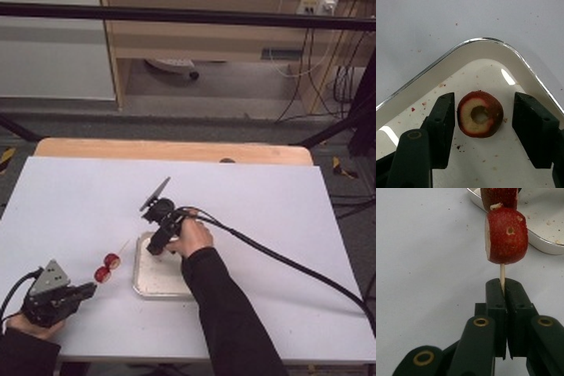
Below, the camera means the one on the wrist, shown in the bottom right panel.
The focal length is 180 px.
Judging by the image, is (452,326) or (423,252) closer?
(452,326)

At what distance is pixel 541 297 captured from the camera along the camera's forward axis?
0.463 ft

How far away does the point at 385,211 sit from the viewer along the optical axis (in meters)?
0.202

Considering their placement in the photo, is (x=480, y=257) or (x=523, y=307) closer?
(x=523, y=307)

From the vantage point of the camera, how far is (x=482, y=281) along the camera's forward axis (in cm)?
15.0

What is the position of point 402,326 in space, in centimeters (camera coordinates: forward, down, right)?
(12.9, 3.1, -4.7)

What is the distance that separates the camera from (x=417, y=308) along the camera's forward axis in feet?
0.450

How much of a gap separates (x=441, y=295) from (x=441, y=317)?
0.062 ft

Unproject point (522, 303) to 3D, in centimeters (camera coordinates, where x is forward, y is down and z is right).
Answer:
(7.7, 0.9, 2.3)

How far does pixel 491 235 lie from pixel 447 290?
0.076 m

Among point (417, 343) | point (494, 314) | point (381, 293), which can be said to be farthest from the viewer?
point (381, 293)

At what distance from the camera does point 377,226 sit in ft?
0.617

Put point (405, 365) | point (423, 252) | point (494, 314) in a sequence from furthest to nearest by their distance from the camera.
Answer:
point (423, 252) > point (494, 314) > point (405, 365)

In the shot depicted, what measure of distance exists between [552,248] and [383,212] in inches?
7.01

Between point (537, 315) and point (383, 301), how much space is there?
0.378 feet

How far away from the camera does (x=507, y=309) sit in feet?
0.282

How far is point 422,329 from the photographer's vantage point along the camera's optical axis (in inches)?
5.05

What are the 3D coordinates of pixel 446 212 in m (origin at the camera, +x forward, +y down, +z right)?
(0.201, -0.077, -0.025)

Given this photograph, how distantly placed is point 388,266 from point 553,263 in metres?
0.147

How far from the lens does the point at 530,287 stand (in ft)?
0.479

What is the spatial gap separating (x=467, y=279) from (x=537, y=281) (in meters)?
0.060

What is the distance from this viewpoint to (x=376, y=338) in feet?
0.411

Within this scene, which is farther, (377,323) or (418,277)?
(418,277)
